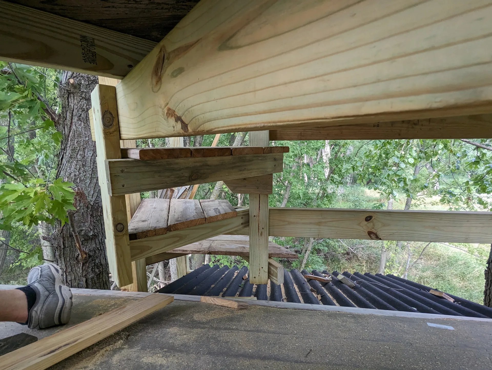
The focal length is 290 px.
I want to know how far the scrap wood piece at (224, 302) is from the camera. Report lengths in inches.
39 inches
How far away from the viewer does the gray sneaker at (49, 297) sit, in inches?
33 inches
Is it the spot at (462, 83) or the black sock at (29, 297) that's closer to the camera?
the spot at (462, 83)
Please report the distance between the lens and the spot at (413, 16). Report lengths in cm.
28 centimeters
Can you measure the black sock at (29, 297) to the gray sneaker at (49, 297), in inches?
2 inches
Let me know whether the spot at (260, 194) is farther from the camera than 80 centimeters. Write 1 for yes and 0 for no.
1
